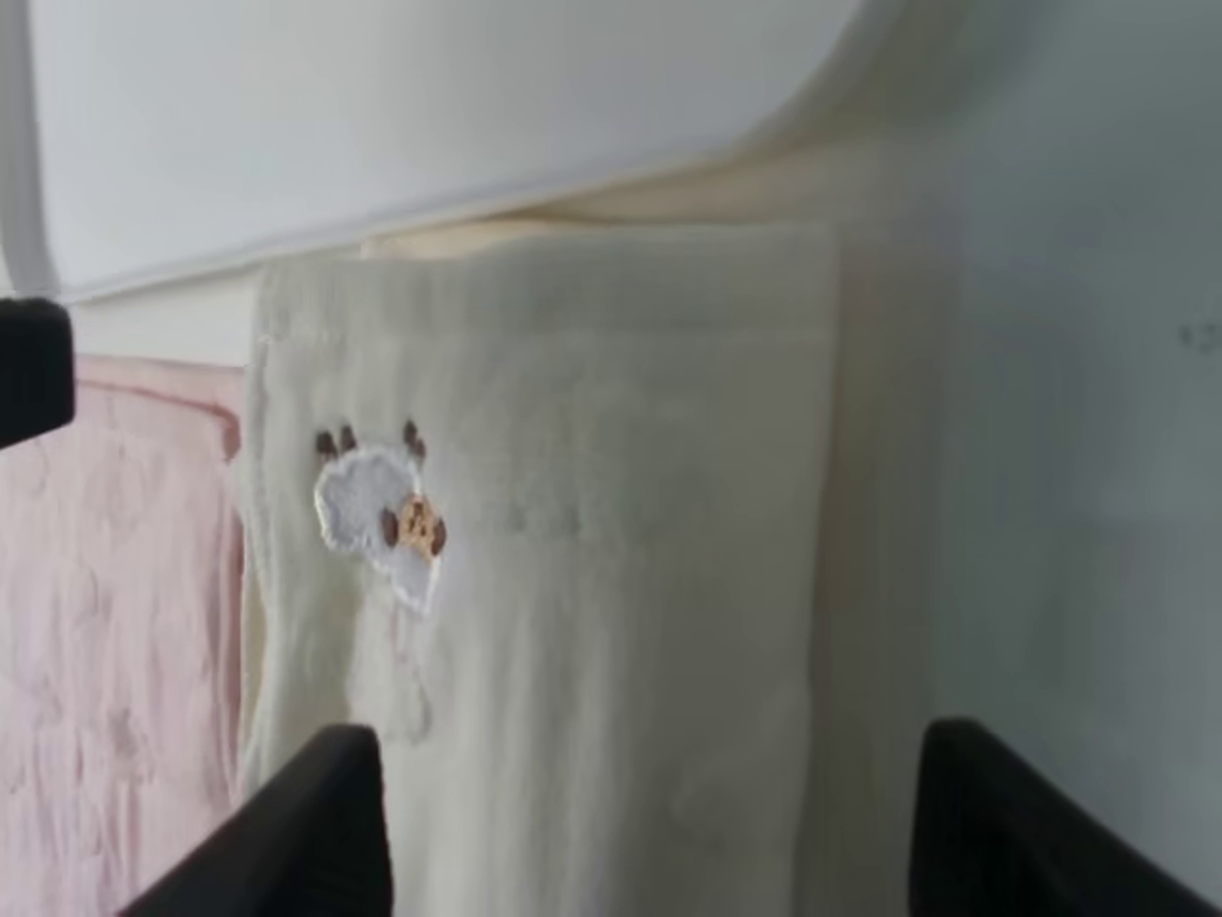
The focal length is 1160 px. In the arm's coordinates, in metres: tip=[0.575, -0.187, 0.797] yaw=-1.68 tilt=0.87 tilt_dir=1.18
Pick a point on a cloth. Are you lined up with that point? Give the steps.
Cloth: at (587, 702)
Going straight down, the gripper lands at: (978, 618)
Offset right in the image ≈ -0.040 m
Offset up in the image ≈ -0.013 m
Image right, in the arm's axes = (cos(yaw), sin(yaw)) = (cos(-1.68), sin(-1.68)) = (-0.109, -0.994)
Image up, in the arm's axes = (-sin(yaw), cos(yaw)) = (0.994, -0.109)
Move = offset right * image right + offset up * image up = -0.040 * (-0.109, -0.994) + (-0.013) * (0.994, -0.109) = (-0.009, 0.041) m
Goal = tip + move = (0.575, -0.187) + (-0.009, 0.041) = (0.566, -0.146) m
Distance to move = sqrt((-0.009)^2 + 0.041^2) = 0.042 m
Lined up (within 0.02 m)? 0.042 >= 0.02, so no
